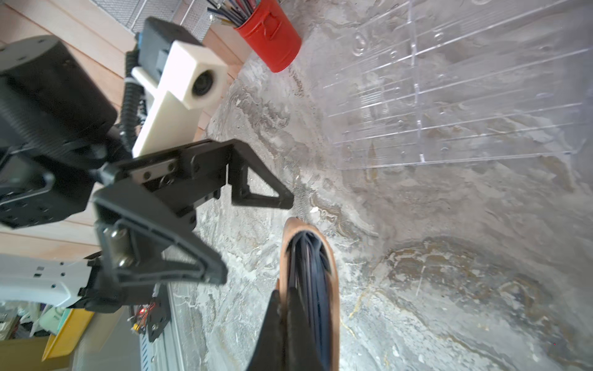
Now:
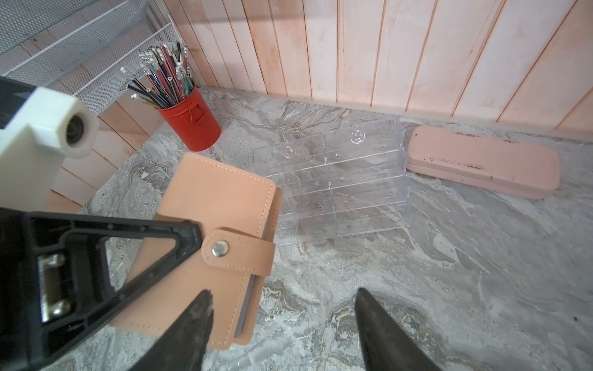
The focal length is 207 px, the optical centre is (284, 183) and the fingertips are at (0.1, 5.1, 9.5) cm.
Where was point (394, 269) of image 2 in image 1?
[511, 218]
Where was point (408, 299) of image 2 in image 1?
[524, 264]
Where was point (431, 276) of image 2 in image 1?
[591, 239]
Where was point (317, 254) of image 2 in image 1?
[387, 183]
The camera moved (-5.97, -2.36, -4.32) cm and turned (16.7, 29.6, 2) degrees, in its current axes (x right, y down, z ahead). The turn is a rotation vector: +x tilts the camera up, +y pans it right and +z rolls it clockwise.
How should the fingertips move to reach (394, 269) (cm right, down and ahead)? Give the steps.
Match in image 1: (511, 218)
Lens distortion: small
Without the rotation = (511, 218) rotated by (-16.7, -29.6, -2) degrees = (361, 260)
Parallax in x = 361 - 394 = -33 px
Pixels from centre = 361 - 284 = 77 px
Depth = (focal length × move right - pixels from centre × move ahead) / parallax = (207 × (-5.97) - 77 × (-4.32)) / (-33) = (-1235.79 - (-332.64)) / (-33) = -903.15 / (-33) = 27.4 cm
Right of the camera ≈ 14.5 cm
Down from the camera ≈ 10.7 cm
From the fingertips = (right, down, depth) - fingertips = (14.5, 10.7, 27.4) - (0.1, 5.1, 9.5) = (14.4, 5.6, 17.9) cm
If I closed now, would that point be between the fingertips? no
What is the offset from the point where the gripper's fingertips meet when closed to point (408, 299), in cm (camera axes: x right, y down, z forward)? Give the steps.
Match in image 1: (524, 264)
Lens distortion: small
Without the rotation = (524, 264) rotated by (-16.7, -29.6, -2) degrees = (375, 296)
Parallax in x = 375 - 408 = -33 px
Pixels from centre = 375 - 284 = 91 px
Depth = (focal length × move right - pixels from centre × move ahead) / parallax = (207 × (-5.97) - 91 × (-4.32)) / (-33) = (-1235.79 - (-393.12)) / (-33) = -842.67 / (-33) = 25.5 cm
Right of the camera ≈ 15.3 cm
Down from the camera ≈ 13.4 cm
From the fingertips = (right, down, depth) - fingertips = (15.3, 13.4, 25.5) - (0.1, 5.1, 9.5) = (15.2, 8.3, 16.0) cm
If I closed now, would that point be between the fingertips? no
